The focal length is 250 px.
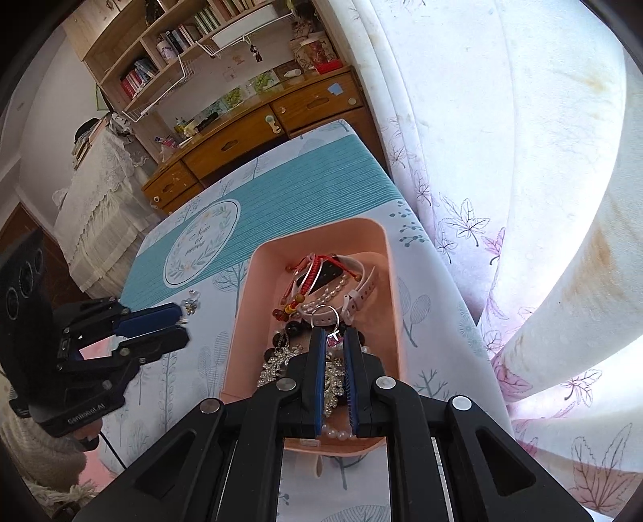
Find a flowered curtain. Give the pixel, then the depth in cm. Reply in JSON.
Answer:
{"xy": [502, 161], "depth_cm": 21.7}

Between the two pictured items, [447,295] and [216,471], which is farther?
[447,295]

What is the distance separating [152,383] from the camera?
26.1 centimetres

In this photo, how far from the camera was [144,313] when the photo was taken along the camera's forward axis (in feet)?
0.45

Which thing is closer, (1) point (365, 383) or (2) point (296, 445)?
(1) point (365, 383)

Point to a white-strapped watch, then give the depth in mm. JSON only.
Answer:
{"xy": [365, 290], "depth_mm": 192}

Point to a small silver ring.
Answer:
[328,314]

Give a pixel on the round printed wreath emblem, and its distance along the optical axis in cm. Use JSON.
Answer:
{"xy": [203, 243], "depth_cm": 39.6}

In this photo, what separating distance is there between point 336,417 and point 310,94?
1.02 metres

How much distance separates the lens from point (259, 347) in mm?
209

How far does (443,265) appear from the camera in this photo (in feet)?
0.68

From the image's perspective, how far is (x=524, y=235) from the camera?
6.28 inches

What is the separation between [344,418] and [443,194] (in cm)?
36.3

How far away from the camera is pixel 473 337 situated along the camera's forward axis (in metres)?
0.16

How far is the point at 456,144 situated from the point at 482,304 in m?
0.37

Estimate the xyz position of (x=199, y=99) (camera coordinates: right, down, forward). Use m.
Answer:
(-0.841, -1.125, 1.093)

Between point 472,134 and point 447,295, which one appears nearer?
point 447,295

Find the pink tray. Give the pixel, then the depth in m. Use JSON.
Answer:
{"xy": [257, 305], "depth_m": 0.222}

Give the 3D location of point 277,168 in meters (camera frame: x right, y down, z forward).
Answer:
(-0.107, -0.212, 0.443)

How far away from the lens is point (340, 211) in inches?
11.64

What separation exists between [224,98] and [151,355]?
5.376ft

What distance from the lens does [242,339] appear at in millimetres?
194

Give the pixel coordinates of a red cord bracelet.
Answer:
(312, 267)
